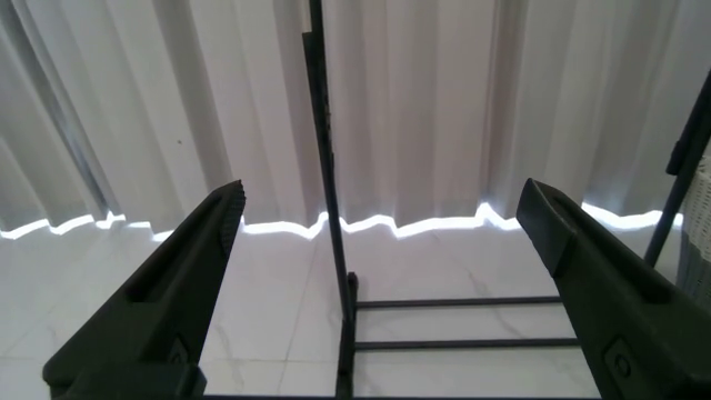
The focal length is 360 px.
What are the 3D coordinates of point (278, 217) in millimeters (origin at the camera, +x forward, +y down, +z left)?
(1382, 56, 281)

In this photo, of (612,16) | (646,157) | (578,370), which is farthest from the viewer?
(646,157)

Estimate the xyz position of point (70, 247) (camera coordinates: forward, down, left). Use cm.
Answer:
(134.6, 16.7, 105.5)

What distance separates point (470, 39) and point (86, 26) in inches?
45.56

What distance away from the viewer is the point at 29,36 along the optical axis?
1132 millimetres

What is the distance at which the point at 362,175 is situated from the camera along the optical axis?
1.343 metres

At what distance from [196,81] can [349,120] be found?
509mm

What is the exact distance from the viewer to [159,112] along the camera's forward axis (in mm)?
1203

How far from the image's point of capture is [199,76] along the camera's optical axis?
3.777 feet

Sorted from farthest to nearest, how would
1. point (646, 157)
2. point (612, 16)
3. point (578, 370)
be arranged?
point (646, 157)
point (612, 16)
point (578, 370)

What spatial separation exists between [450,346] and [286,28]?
39.22 inches

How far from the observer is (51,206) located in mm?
1468

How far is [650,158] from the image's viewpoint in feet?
4.013

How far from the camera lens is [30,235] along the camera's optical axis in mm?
1420

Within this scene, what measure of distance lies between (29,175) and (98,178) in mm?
252

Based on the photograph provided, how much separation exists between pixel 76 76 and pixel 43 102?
0.636 feet

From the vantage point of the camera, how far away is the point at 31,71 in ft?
3.957

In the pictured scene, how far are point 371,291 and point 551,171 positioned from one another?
0.775 metres

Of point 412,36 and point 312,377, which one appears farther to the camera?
point 412,36

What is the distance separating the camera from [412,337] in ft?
3.124

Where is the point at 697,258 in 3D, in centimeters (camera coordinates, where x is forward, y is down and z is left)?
(70.6, 10.9, -67.9)

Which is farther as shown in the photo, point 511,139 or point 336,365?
point 511,139
